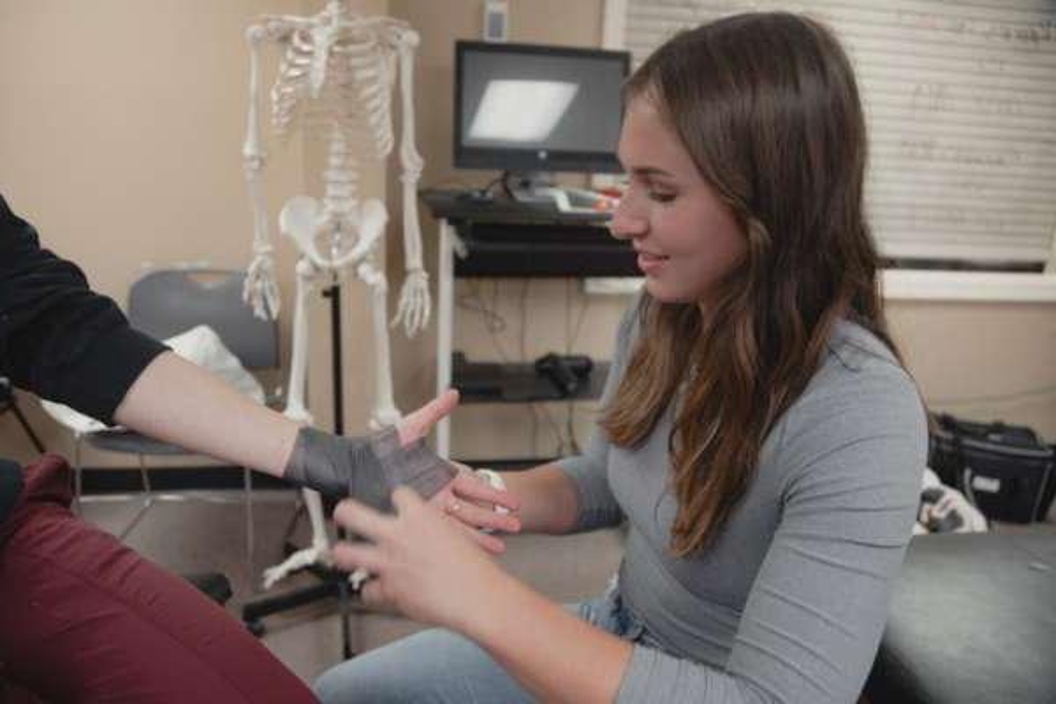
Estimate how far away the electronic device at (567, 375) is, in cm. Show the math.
Edge pixels: (533, 368), (593, 368)
Actual size ≈ 21.5 cm
Apparent size = 593 − 533 = 60 px
Focal length ≈ 780 px
Depth = focal length × actual size / apparent size = 780 × 21.5 / 60 = 279.5 cm
